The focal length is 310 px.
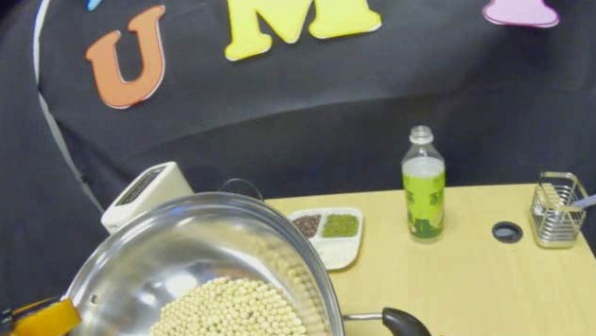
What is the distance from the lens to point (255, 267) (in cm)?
23.4

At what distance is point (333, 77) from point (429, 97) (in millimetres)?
213

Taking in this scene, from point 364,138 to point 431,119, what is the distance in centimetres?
16.2

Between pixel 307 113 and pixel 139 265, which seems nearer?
pixel 139 265

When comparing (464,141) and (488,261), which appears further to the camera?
(464,141)

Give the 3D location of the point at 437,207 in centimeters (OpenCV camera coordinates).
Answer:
(20.8, 6.4, 41.6)

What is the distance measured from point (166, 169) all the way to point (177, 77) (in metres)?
0.28

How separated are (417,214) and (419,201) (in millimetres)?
30

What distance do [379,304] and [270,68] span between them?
59.6cm

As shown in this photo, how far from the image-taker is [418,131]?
389 millimetres

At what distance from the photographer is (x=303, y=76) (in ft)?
2.18

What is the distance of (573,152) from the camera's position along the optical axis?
53.3 centimetres

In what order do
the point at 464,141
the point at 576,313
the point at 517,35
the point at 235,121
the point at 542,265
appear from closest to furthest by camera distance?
1. the point at 576,313
2. the point at 542,265
3. the point at 517,35
4. the point at 464,141
5. the point at 235,121

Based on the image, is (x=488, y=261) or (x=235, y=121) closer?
(x=488, y=261)

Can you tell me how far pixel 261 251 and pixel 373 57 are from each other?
538 mm

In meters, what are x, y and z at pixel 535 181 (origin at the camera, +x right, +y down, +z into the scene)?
(0.603, 0.010, 0.607)

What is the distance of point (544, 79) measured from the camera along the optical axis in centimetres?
48.8

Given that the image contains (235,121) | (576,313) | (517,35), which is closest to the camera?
(576,313)

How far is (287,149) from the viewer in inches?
29.82

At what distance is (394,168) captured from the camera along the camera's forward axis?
0.71 m

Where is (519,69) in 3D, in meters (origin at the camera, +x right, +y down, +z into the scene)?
(0.447, -0.276, 0.501)

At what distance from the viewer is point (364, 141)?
0.70 meters

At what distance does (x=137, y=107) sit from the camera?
30.71 inches
